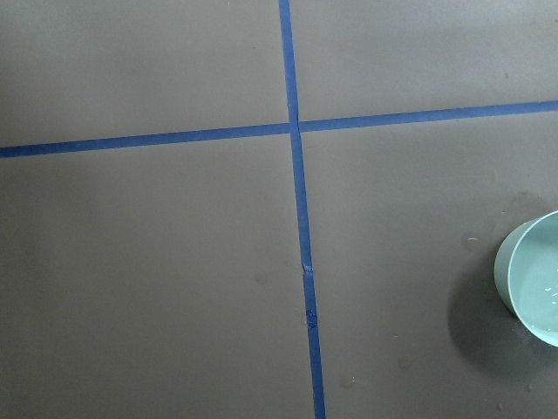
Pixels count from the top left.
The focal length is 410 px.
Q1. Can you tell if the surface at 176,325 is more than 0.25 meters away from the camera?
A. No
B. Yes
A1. B

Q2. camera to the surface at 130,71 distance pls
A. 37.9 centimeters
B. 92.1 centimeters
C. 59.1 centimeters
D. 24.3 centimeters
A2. A

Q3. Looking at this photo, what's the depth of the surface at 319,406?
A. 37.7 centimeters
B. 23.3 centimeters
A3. A

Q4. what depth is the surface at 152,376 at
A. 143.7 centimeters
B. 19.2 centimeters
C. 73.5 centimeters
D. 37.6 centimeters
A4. D

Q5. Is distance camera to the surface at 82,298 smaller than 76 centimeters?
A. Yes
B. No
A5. A

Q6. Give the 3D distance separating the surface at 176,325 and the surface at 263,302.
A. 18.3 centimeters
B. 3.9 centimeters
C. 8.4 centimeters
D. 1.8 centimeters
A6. C

